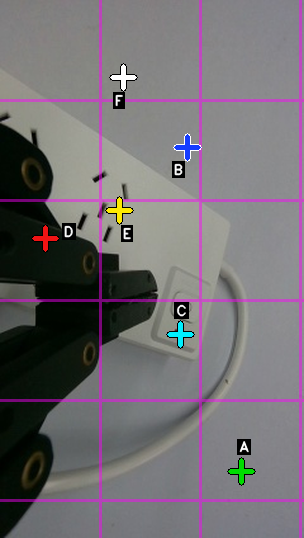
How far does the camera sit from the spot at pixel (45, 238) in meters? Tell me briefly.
Roughly 0.056m.

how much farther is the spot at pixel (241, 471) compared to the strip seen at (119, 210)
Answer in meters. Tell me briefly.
Something like 0.058m.

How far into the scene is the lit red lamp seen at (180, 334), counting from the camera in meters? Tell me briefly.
0.140m, roughly.

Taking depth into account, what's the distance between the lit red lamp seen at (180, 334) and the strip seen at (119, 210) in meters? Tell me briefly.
Roughly 0.068m.

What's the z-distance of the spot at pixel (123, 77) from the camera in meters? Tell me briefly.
Depth: 0.166m.

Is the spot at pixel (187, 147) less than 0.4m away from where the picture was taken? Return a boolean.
True

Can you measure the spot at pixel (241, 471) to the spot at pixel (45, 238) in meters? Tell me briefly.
About 0.213m, straight-line.

